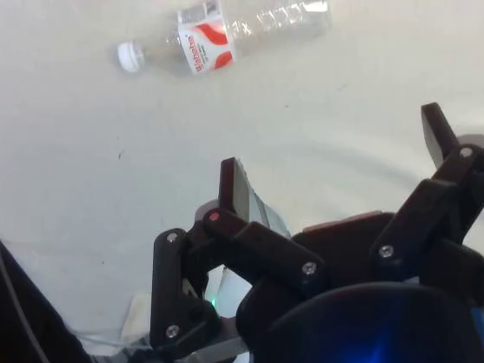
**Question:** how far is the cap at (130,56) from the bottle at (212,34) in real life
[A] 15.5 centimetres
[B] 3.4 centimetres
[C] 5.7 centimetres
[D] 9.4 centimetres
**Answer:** [D] 9.4 centimetres

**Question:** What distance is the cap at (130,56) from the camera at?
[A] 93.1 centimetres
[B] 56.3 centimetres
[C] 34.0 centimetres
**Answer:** [B] 56.3 centimetres

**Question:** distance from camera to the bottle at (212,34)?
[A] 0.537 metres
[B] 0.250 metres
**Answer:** [A] 0.537 metres

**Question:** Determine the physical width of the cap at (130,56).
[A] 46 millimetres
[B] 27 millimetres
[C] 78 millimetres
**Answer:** [B] 27 millimetres

